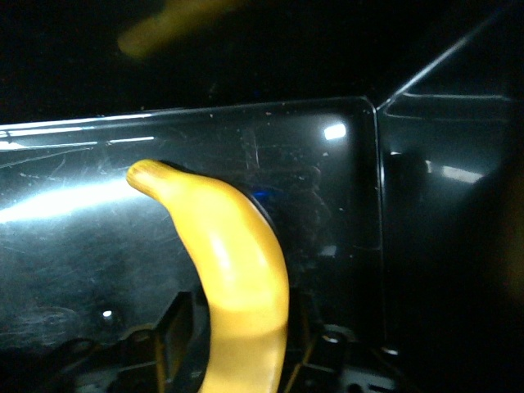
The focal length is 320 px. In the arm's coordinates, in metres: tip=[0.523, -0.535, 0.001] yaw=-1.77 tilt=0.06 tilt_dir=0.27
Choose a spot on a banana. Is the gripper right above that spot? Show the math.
Banana: at (230, 241)
Spot straight below the gripper: (244, 319)
Gap right in the picture: about -0.002 m
Gap up in the picture: about 0.045 m
Picture right, in the arm's axes = (cos(yaw), sin(yaw)) = (cos(-1.77), sin(-1.77)) = (-0.198, -0.980)
Picture up, in the arm's axes = (-sin(yaw), cos(yaw)) = (0.980, -0.198)
Move = gap right * picture right + gap up * picture up = -0.002 * (-0.198, -0.980) + 0.045 * (0.980, -0.198) = (0.044, -0.007) m
New position = tip + move = (0.523, -0.535) + (0.044, -0.007) = (0.567, -0.542) m
Distance to move = sqrt(0.044^2 + (-0.007)^2) = 0.045 m
Lined up (within 0.02 m)? 0.045 >= 0.02, so no
